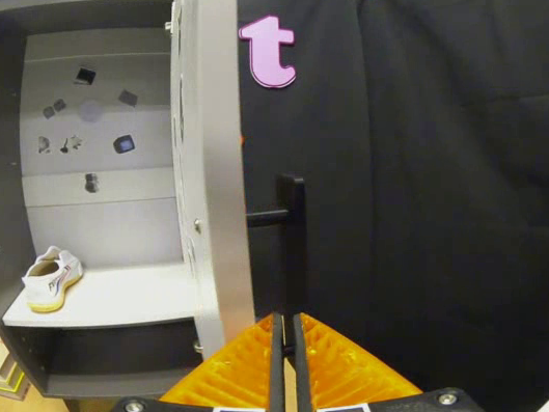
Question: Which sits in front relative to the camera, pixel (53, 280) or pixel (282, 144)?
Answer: Pixel (53, 280).

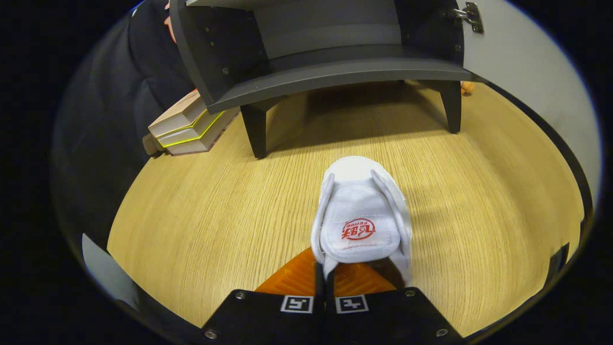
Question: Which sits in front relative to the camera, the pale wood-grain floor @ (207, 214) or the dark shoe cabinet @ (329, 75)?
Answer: The dark shoe cabinet.

